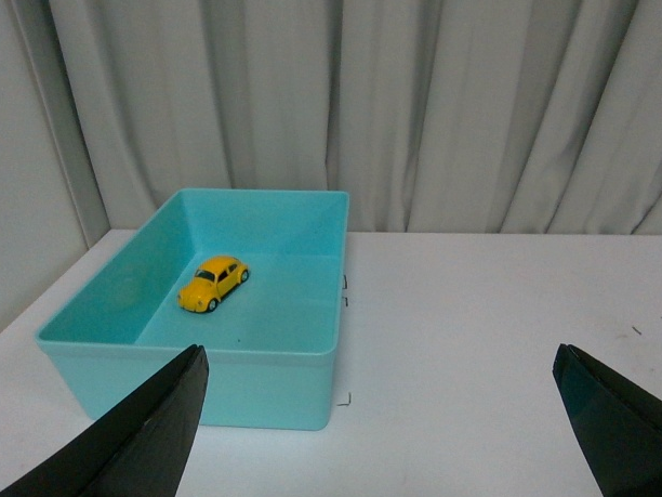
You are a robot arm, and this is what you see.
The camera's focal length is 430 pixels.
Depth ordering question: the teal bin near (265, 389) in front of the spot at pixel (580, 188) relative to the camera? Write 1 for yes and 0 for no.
1
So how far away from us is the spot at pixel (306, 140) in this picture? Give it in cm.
Approximately 58.3 cm
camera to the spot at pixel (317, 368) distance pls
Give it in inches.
Approximately 12.4 in
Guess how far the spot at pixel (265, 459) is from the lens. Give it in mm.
Approximately 353 mm
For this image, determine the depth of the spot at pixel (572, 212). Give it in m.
Approximately 0.640 m
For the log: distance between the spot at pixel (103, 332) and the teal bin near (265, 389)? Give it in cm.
Approximately 17.8 cm
